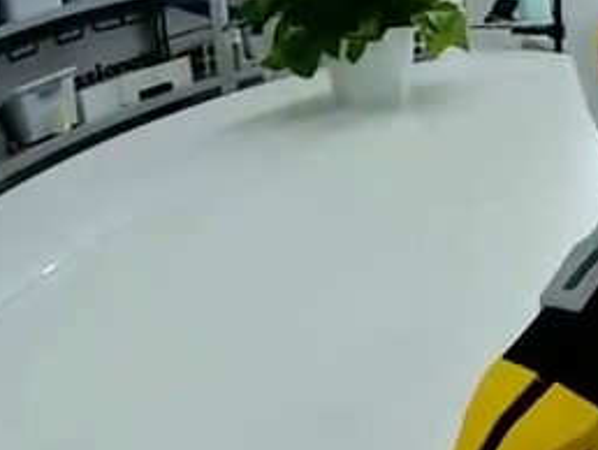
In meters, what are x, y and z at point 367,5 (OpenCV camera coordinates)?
(0.078, -0.330, 0.684)

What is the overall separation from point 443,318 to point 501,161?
0.861 ft

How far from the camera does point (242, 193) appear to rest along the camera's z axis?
1.541 ft

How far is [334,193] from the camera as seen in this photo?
419 mm

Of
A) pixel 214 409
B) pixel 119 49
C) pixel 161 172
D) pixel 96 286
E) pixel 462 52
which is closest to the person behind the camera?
pixel 214 409

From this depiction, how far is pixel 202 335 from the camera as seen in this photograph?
0.261m

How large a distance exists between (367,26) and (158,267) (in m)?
0.504

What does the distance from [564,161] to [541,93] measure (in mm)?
398

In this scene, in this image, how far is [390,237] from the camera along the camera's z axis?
32.4 centimetres

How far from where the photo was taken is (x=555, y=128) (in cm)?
53.6

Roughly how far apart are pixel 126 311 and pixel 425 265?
19.2 centimetres

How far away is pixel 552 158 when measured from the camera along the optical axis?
0.433 meters

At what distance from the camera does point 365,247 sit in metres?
0.316

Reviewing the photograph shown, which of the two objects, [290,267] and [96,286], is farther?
[96,286]

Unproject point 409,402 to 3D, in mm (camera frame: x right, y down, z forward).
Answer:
(43, 71, 184)

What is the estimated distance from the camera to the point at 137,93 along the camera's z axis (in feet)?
7.832

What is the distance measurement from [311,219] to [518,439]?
0.286 metres

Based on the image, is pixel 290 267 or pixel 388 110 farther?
pixel 388 110

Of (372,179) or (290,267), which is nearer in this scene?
(290,267)

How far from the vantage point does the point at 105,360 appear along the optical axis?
260 mm

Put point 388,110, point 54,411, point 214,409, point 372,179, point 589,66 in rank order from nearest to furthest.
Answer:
point 589,66, point 214,409, point 54,411, point 372,179, point 388,110

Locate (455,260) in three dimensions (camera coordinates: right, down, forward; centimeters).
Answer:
(9.2, 2.0, 28.0)

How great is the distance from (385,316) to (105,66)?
9.121 feet
